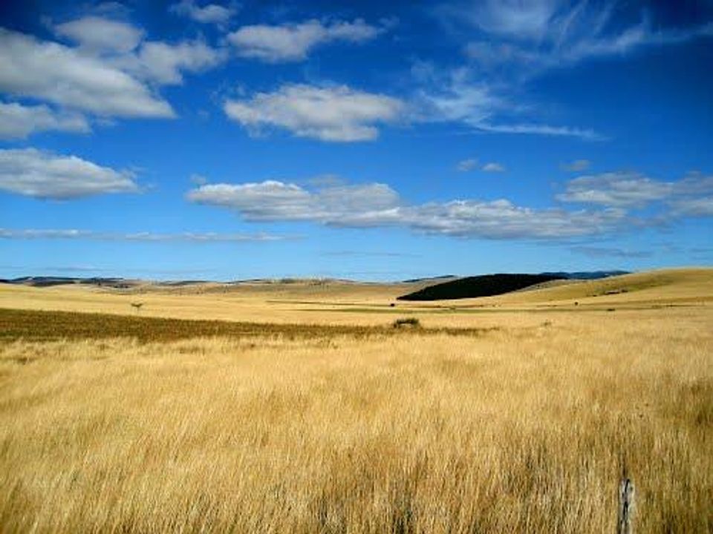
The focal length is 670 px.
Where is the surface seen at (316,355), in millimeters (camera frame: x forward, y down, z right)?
(21281, 2821, -1287)

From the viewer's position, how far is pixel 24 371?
1536 centimetres

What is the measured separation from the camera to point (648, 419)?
29.6 ft

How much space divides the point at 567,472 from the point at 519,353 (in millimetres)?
15252

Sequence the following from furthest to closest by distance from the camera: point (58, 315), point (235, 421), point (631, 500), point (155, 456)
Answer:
1. point (58, 315)
2. point (235, 421)
3. point (155, 456)
4. point (631, 500)

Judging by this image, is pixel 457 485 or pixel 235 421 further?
pixel 235 421

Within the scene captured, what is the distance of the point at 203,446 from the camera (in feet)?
24.9

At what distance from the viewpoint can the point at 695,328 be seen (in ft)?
115

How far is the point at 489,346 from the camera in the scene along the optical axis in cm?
2453

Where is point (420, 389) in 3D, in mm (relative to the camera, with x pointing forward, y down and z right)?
(12180, 2222, 1155)

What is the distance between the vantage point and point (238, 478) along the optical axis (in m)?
6.01

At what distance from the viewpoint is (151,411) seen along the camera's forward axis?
9484 millimetres

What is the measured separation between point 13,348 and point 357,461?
71.4 feet

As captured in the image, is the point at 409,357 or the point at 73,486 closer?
the point at 73,486

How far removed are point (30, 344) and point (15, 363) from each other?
30.8 feet

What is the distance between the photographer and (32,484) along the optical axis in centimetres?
548

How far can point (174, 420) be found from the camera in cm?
874

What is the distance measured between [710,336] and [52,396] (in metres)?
27.2

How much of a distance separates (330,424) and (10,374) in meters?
9.95

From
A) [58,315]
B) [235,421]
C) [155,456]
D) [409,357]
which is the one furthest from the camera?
[58,315]

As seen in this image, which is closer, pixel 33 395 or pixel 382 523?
pixel 382 523

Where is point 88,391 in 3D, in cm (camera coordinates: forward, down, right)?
(1183, 220, -474)

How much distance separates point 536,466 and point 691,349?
17.2 m
